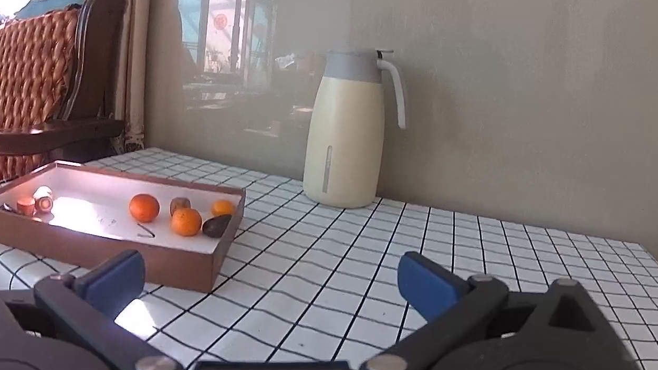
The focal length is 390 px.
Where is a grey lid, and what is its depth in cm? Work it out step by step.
Position in the image: (356, 64)
Edges: (326, 60), (377, 66)
Apparent size = sqrt((377 - 326)^2 + (66 - 60)^2) = 51 px
Real size ≈ 8.7 cm
Distance from the camera = focal length * real size / apparent size = 390 * 8.7 / 51 = 66.5 cm
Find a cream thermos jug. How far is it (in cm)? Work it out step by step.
Position in the image: (345, 143)
Edges: (338, 206), (375, 50)
Apparent size = sqrt((375 - 338)^2 + (206 - 50)^2) = 160 px
Real size ≈ 27.2 cm
Distance from the camera = focal length * real size / apparent size = 390 * 27.2 / 160 = 66.3 cm
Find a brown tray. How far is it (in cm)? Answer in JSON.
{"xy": [82, 192], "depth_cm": 59.0}
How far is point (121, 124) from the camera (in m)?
0.945
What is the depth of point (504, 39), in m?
0.615
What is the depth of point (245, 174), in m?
0.816
